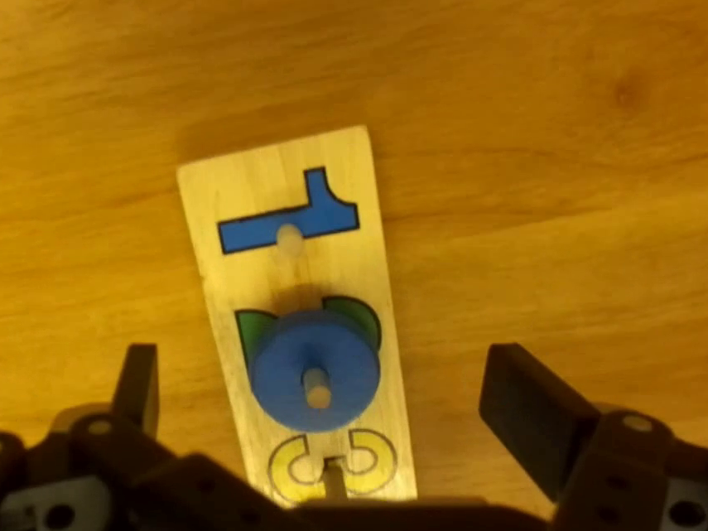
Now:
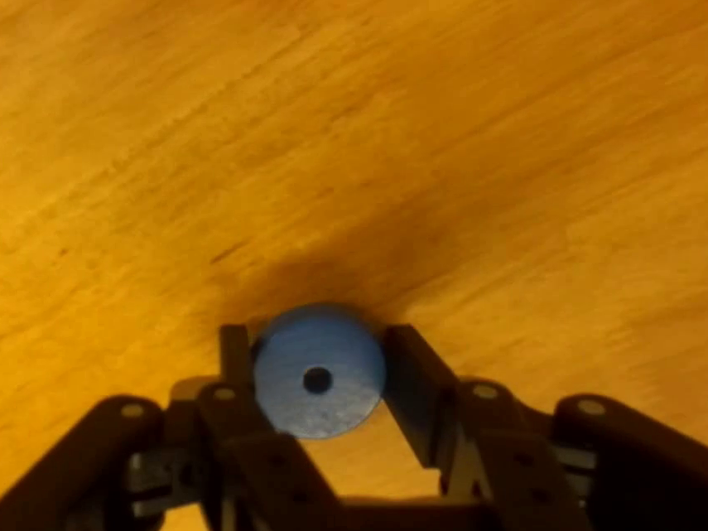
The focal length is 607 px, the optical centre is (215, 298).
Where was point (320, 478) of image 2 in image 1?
on the gripper
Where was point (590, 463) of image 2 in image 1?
on the gripper
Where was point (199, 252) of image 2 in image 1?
out of view
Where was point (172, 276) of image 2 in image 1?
out of view
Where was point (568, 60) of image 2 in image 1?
out of view
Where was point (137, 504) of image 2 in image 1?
on the gripper
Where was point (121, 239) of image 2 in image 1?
out of view
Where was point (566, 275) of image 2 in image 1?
out of view
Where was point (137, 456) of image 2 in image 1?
on the gripper
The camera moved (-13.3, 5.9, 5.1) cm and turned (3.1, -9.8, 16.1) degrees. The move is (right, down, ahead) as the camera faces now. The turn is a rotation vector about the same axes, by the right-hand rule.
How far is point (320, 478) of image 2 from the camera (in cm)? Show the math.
Same point in image 1: it moves with the camera, so can't triangulate
Depth by eye: about 9.3 cm
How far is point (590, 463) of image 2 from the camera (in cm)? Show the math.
Same point in image 1: it moves with the camera, so can't triangulate
Depth by eye: about 11.5 cm
